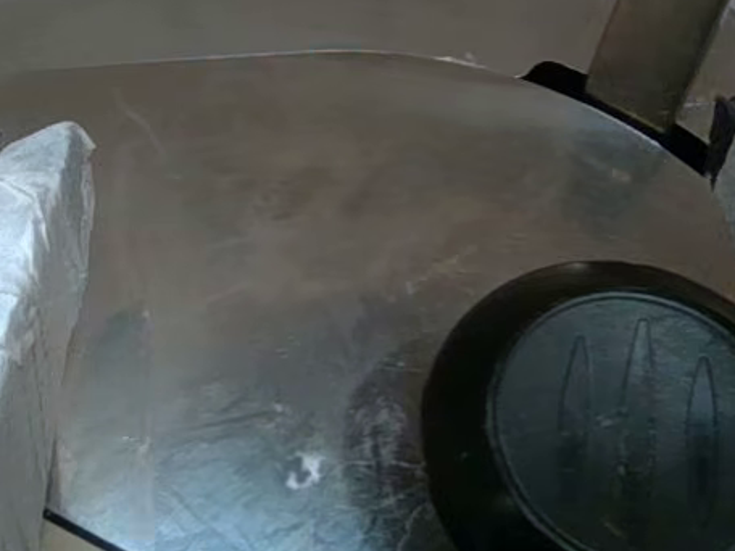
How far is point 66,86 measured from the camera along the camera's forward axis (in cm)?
14.7

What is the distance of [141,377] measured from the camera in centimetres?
12.7

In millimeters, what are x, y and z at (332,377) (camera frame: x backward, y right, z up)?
(-123, -4, -12)

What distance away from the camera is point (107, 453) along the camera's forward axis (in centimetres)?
12.1

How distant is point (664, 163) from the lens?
142mm

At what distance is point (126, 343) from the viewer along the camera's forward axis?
128mm

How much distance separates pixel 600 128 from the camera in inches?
5.74

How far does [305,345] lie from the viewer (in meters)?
0.126

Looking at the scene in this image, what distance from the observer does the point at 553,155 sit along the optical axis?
14.2 centimetres

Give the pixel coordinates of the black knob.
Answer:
(624, 451)

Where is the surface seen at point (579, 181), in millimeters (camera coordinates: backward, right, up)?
(-140, 28, 13)
